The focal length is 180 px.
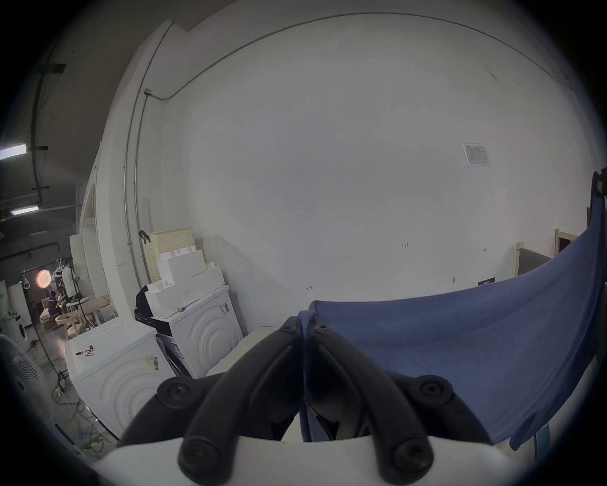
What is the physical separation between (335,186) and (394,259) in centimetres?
57.0

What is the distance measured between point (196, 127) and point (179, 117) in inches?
17.50

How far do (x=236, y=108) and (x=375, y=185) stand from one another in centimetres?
125.6

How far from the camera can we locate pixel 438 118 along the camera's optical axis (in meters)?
0.749

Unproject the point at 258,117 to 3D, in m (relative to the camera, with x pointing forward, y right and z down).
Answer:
(1.105, -0.338, -0.946)

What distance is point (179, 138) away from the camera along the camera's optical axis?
53.88 inches

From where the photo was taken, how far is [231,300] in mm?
1409

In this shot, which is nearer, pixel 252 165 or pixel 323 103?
pixel 323 103

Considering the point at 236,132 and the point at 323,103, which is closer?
the point at 323,103

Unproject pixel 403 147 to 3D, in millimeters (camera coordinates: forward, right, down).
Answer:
(872, 598, -576)

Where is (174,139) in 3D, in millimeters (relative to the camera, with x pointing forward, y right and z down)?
(1393, -1387, -1122)

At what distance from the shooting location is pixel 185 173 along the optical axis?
1.388 m

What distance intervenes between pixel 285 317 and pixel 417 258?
3.296 feet

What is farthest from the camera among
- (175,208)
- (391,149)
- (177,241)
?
(175,208)

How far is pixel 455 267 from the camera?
876 millimetres

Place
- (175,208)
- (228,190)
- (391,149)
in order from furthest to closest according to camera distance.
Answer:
(175,208) → (228,190) → (391,149)

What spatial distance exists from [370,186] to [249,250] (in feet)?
3.063

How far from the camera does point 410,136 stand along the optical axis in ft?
2.770

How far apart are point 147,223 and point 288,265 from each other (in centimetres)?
148.8

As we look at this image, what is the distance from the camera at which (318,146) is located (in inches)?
40.47

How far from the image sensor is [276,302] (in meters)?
1.279

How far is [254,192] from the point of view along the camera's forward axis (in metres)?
1.202

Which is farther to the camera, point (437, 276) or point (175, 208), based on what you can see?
point (175, 208)
